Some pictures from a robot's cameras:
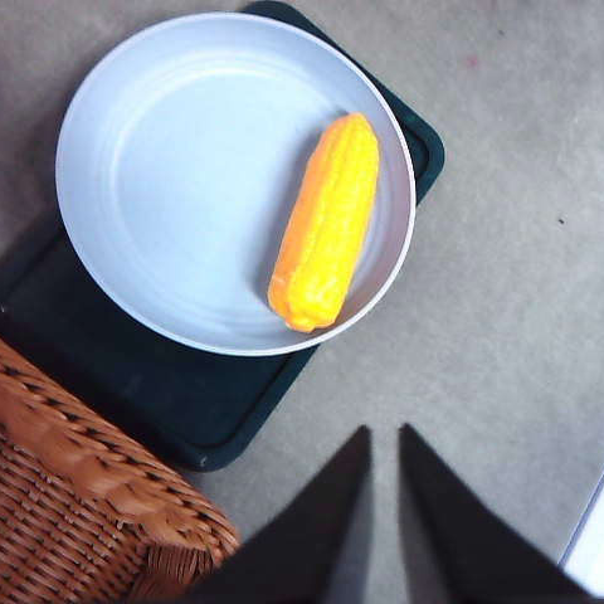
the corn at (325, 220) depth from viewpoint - 327 mm
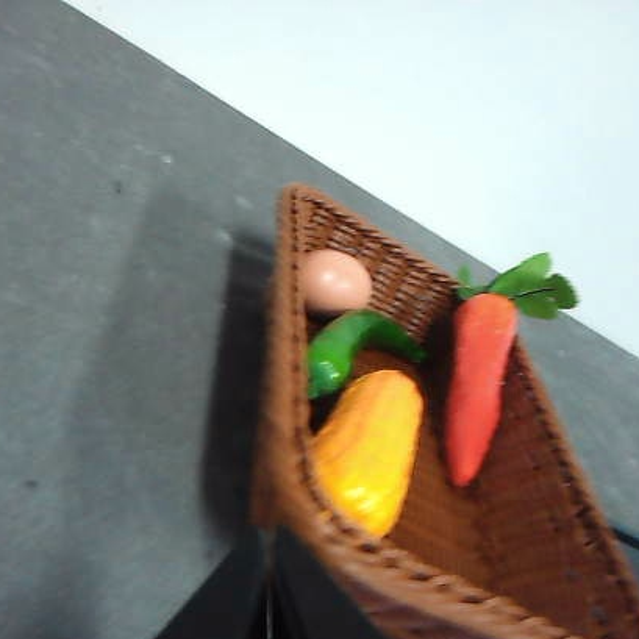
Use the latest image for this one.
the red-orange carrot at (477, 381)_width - 32 mm
